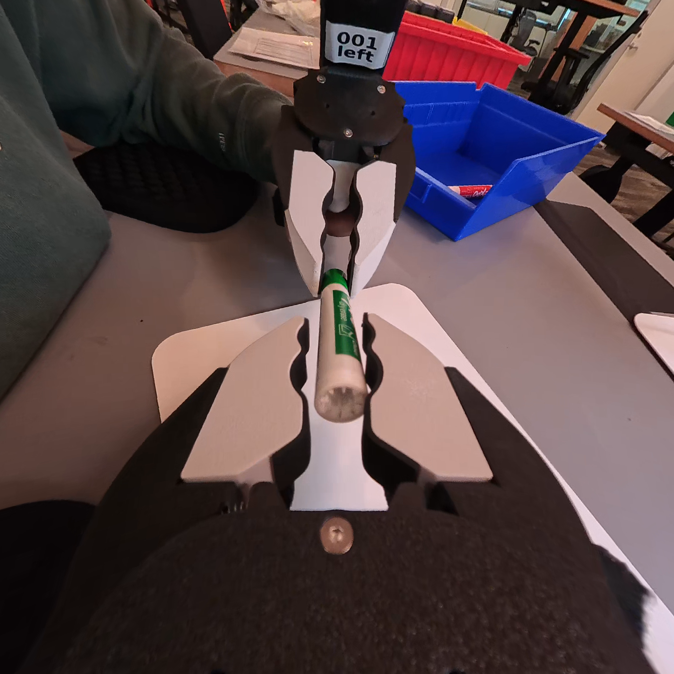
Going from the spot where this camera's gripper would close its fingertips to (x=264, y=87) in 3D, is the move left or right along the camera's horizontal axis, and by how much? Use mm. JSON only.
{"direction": "left", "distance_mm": 71}

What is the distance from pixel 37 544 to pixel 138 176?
314mm

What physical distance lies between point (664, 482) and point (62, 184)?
481mm

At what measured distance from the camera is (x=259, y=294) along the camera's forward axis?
0.816 ft

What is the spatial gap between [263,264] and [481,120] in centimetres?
50.6

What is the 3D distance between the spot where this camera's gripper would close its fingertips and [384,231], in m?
0.076

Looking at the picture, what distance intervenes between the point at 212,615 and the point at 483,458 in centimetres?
5.9

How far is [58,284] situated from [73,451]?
4.43 inches

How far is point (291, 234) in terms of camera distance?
0.177m

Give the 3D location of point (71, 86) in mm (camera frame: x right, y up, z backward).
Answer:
(-235, 221, -250)

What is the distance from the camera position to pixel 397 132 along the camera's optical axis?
188 millimetres

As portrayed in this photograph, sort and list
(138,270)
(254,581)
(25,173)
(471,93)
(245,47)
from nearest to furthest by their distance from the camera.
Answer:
(254,581) < (25,173) < (138,270) < (471,93) < (245,47)

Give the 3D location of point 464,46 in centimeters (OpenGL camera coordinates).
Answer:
(25.8, 58.7, -57.2)

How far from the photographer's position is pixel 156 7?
9.351 feet

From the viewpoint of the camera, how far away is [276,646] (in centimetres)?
3.8

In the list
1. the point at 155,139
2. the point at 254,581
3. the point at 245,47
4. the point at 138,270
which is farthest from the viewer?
the point at 245,47

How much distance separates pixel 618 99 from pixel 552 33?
174.7 cm

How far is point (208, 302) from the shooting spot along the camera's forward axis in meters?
0.234

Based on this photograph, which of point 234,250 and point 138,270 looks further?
point 234,250

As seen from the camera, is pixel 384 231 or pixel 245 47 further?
pixel 245 47

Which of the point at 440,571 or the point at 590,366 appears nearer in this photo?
the point at 440,571

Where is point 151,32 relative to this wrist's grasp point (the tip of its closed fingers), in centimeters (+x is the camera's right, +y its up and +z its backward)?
(-17.3, 27.5, -11.9)

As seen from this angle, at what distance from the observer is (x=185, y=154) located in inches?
12.79

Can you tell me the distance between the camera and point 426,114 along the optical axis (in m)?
0.435

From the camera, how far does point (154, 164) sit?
1.010ft

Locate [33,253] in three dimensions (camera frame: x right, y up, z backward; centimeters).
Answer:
(-18.4, 5.0, -17.2)

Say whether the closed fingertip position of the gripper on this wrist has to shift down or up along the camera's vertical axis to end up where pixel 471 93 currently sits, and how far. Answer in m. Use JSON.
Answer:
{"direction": "up", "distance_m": 0.394}
